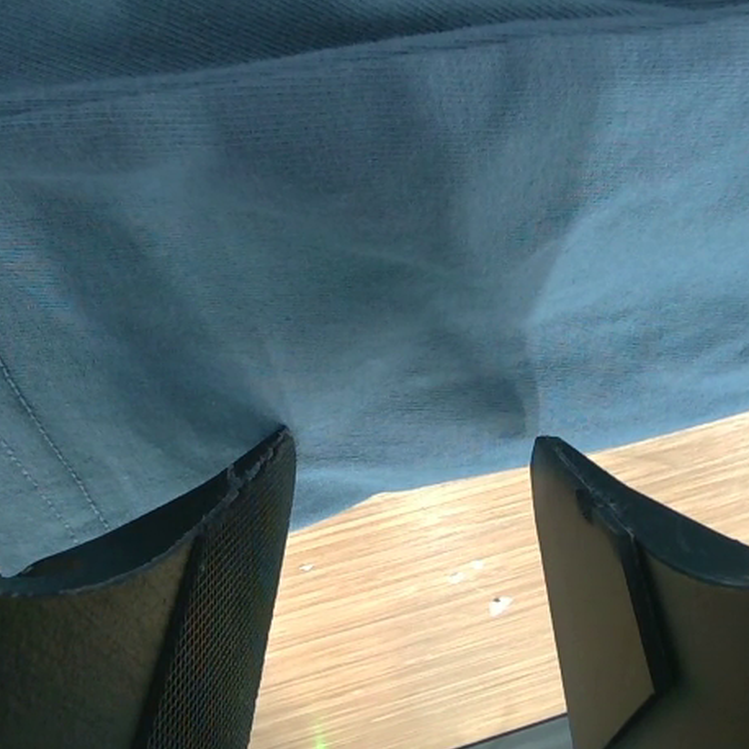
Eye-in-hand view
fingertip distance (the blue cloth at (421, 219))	0.06 m
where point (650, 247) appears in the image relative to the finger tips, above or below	above
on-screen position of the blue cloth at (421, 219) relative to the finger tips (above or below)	above
